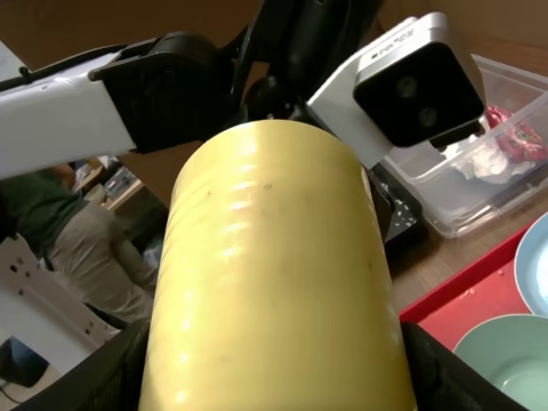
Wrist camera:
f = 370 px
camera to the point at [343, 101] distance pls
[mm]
Somewhere near 174 mm.
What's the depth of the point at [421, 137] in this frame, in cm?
Close to 16.6 cm.
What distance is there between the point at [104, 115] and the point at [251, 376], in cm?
Roughly 20.7 cm.
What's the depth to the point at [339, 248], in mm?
Roughly 86 mm from the viewpoint.
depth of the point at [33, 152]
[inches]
That's 9.7 in.
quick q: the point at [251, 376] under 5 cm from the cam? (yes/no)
no
